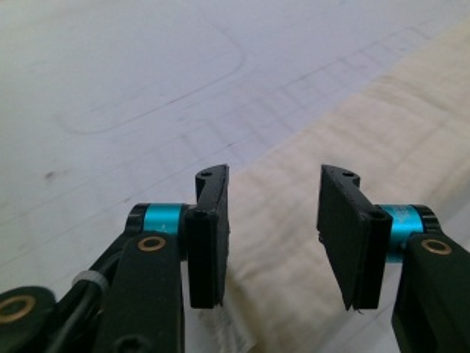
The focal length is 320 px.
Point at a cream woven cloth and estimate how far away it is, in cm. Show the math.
Position in the image: (416, 133)
Edge pixels: (337, 110), (438, 208)
Size in pixels = sqrt((438 - 337)^2 + (208 - 110)^2) = 141 px
True size: about 8.6 cm
Depth = focal length * true size / size in pixels = 320 * 8.6 / 141 = 19.5 cm
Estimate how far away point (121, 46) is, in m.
0.26
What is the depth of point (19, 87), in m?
0.23
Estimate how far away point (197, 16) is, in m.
0.28
